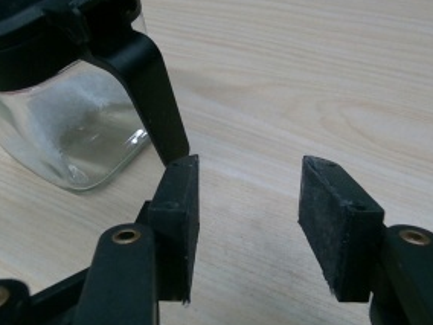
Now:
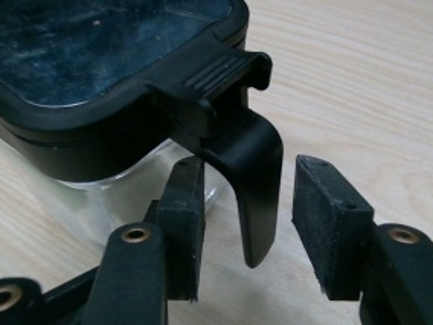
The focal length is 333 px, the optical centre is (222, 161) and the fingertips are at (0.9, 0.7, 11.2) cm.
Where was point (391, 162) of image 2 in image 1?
[307, 93]
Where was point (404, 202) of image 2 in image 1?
[316, 122]
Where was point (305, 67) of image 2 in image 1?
[238, 29]
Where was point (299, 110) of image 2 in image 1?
[231, 63]
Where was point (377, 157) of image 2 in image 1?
[295, 91]
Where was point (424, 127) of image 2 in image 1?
[339, 64]
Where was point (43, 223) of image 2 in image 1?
[12, 170]
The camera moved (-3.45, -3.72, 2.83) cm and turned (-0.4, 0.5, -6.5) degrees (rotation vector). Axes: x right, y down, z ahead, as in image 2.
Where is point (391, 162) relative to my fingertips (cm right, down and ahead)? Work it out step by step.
Same point in image 1: (307, 93)
Lens distortion: small
With the camera's turn undone = (307, 93) rotated by (0.4, -0.5, 6.5) degrees = (311, 101)
Disparity in x = 311 − 391 = -80 px
Pixels from centre = 311 − 222 = 89 px
Depth = (focal length × move right − pixels from centre × move ahead) / disparity = (333 × (-3.45) − 89 × 2.83) / (-80) = (-1148.85 − 251.87) / (-80) = -1400.72 / (-80) = 17.5 cm
Right of the camera = (x − centre x) × depth / focal length = (391 − 222) × 17.5 / 333 = 8.9 cm
Down from the camera = (y − centre y) × depth / focal length = (162 − 161) × 17.5 / 333 = 0.1 cm
From the fingertips = (right, down, depth) − fingertips = (8.9, 0.1, 17.5) − (0.9, 0.7, 11.2) = (8.0, -0.6, 6.3) cm
If I closed now, would that point be between the fingertips? no
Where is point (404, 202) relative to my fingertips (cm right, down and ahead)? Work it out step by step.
Same point in image 1: (316, 122)
Lens distortion: small
With the camera's turn undone = (316, 122) rotated by (0.4, -0.5, 6.5) degrees = (317, 130)
Disparity in x = 317 − 404 = -87 px
Pixels from centre = 317 − 222 = 95 px
Depth = (focal length × move right − pixels from centre × move ahead) / disparity = (333 × (-3.45) − 95 × 2.83) / (-87) = (-1148.85 − 268.85) / (-87) = -1417.7 / (-87) = 16.3 cm
Right of the camera = (x − centre x) × depth / focal length = (404 − 222) × 16.3 / 333 = 8.9 cm
Down from the camera = (y − centre y) × depth / focal length = (202 − 161) × 16.3 / 333 = 2.0 cm
From the fingertips = (right, down, depth) − fingertips = (8.9, 2.0, 16.3) − (0.9, 0.7, 11.2) = (8.0, 1.3, 5.1) cm
If I closed now, would that point be between the fingertips? no
